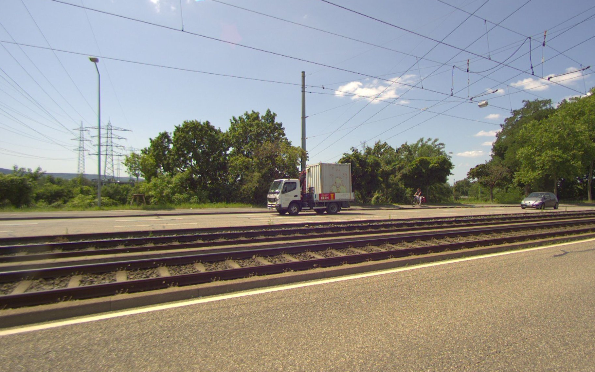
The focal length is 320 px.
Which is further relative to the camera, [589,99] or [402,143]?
[589,99]

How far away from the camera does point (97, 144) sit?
2093 centimetres

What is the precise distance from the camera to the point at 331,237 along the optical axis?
916 cm

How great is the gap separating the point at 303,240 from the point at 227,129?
76.6ft

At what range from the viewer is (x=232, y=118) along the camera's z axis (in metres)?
32.6

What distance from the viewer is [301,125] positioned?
93.1ft

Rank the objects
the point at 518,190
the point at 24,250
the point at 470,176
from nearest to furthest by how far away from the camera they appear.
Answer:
the point at 24,250 → the point at 470,176 → the point at 518,190

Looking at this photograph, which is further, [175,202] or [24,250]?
[175,202]

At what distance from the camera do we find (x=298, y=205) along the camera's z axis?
20.0 m

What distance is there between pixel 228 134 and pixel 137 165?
8.62 meters

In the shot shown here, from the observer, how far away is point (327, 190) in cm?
2079

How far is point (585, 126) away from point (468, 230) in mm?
49305

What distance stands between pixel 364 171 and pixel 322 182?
10.7 meters

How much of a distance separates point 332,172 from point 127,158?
13816mm

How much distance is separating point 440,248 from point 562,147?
47.4 meters

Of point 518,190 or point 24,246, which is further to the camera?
point 518,190

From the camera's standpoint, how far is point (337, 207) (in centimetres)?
2121

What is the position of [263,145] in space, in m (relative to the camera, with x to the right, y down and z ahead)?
(-2.70, -3.06, 25.65)

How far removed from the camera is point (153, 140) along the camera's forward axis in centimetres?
2771

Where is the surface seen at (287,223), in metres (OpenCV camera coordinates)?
(-0.38, 1.38, 12.24)

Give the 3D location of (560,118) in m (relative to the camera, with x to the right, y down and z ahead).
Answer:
(35.51, -8.81, 42.58)

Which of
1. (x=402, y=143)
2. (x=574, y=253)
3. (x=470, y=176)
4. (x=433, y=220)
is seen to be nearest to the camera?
(x=574, y=253)

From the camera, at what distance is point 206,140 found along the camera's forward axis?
28345mm
